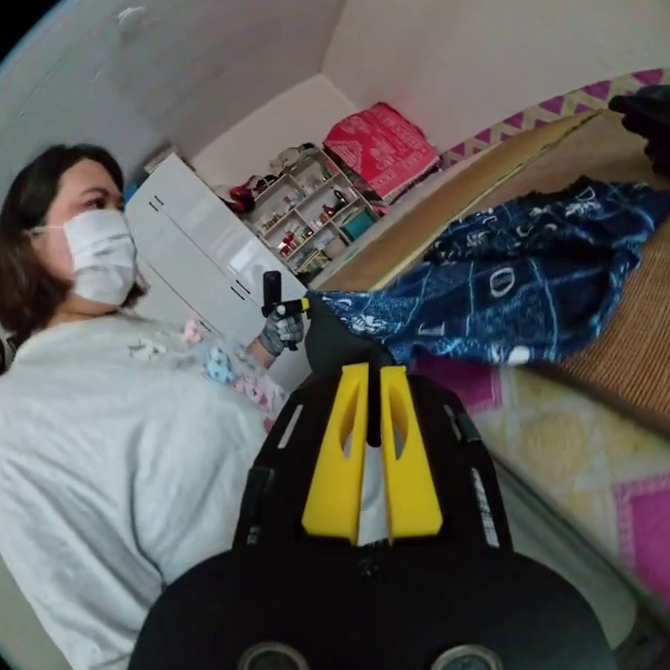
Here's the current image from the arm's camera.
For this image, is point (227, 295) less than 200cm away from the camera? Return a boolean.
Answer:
false
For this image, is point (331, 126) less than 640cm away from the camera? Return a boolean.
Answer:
true
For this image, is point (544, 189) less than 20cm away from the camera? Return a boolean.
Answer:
false
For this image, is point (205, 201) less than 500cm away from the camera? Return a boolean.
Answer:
true
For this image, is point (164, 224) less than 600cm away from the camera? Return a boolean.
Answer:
true
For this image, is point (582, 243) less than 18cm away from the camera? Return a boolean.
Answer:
false
